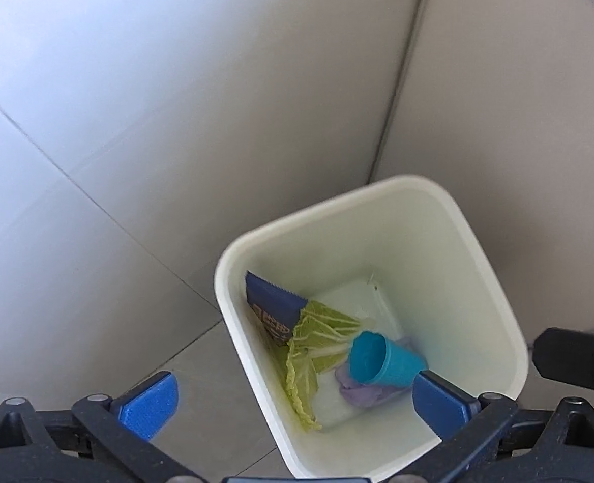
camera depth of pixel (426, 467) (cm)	6.0
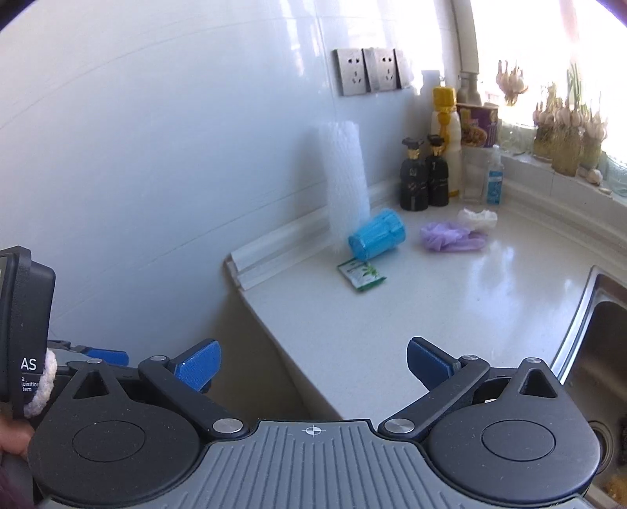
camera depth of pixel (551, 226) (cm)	46.6
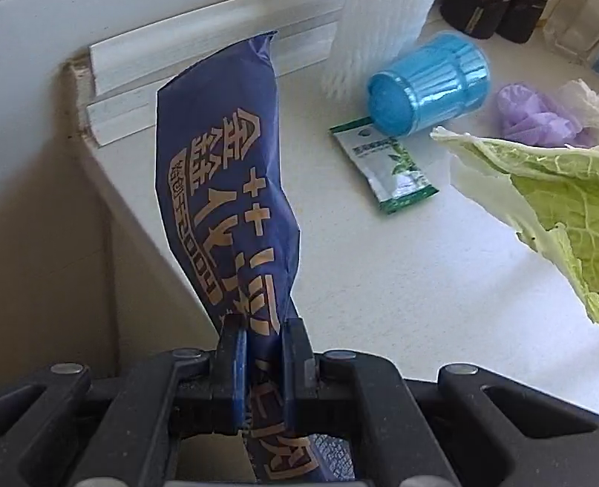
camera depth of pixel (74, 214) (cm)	35.2
